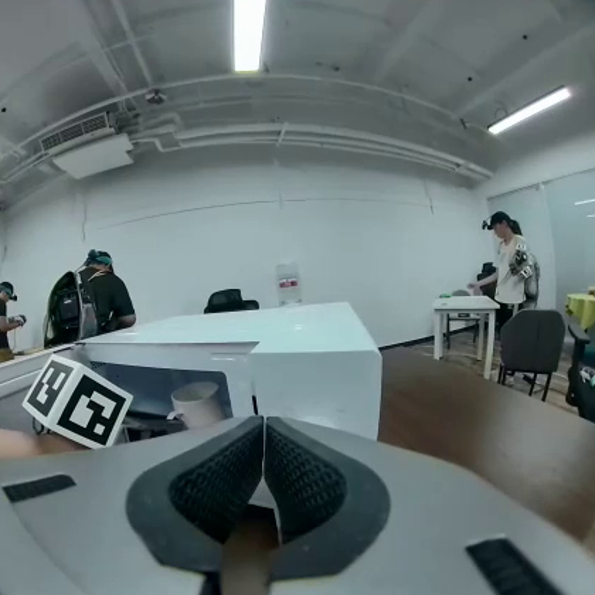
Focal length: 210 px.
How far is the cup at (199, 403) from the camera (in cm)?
33.4
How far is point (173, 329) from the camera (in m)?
0.32
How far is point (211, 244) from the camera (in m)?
2.40
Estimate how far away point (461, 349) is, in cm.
229.3
